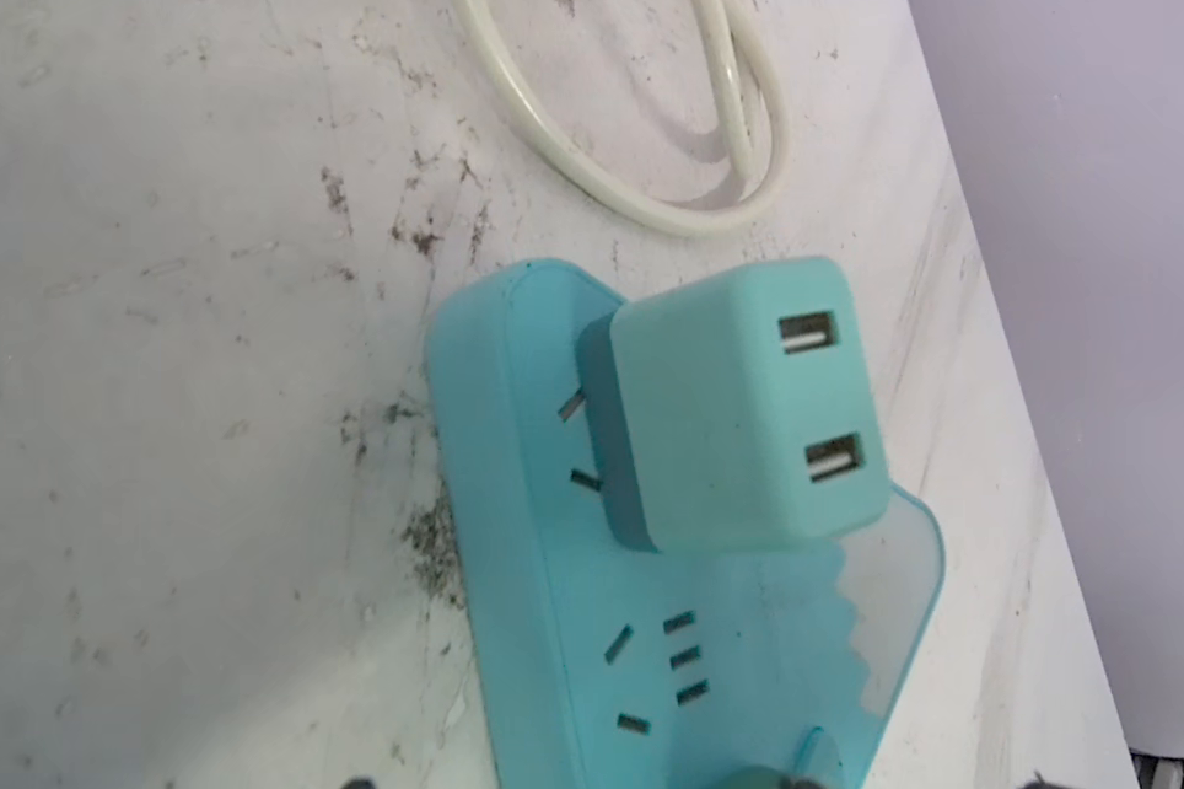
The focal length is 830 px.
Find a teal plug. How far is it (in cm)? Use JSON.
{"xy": [724, 372], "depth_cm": 12.5}
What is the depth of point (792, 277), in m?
0.126
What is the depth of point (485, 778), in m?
0.165
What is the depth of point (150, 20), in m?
0.144
